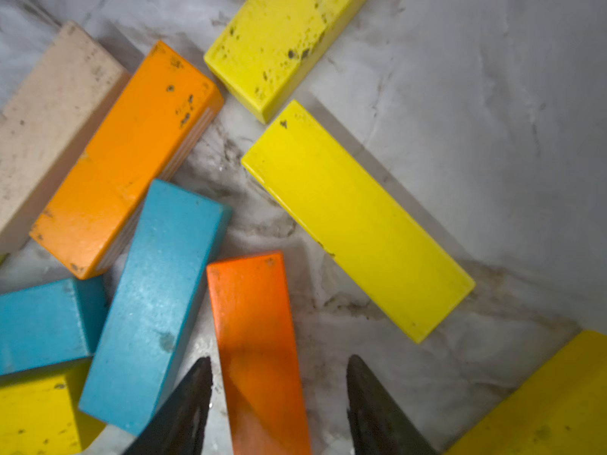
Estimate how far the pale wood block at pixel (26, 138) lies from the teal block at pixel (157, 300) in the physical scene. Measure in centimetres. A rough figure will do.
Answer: Estimated: 8 cm.
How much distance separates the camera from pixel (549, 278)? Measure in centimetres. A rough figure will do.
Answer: The depth is 11 cm.
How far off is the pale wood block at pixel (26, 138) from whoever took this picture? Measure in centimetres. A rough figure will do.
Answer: Its depth is about 9 cm.
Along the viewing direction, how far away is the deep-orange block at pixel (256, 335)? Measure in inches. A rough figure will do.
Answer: 4 in or so.
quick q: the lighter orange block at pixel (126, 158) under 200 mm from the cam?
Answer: yep
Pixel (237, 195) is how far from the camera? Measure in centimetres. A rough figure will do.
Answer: 10 cm from the camera.
